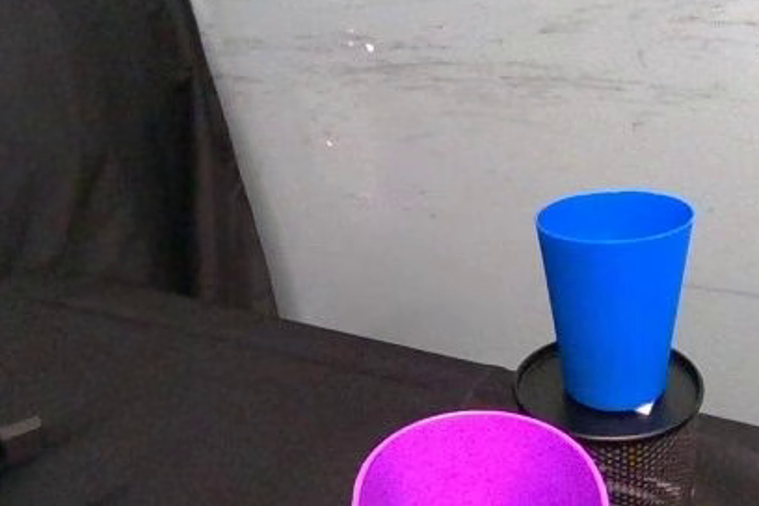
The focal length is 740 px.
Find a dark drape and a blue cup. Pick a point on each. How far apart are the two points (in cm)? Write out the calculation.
Dark drape: at (28, 121), depth ≈ 77.1 cm
Blue cup: at (611, 244), depth ≈ 27.3 cm
Offset in the image plane ≈ 51.8 cm
Depth offset = 77.1 - 27.3 = 49.8 cm
Straight-line distance = √(offset in the image plane² + depth offset²) = √(51.8² + 49.8²) = 71.9 cm
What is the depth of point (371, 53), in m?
0.809
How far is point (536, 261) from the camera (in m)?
0.806
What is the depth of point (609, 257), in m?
0.276
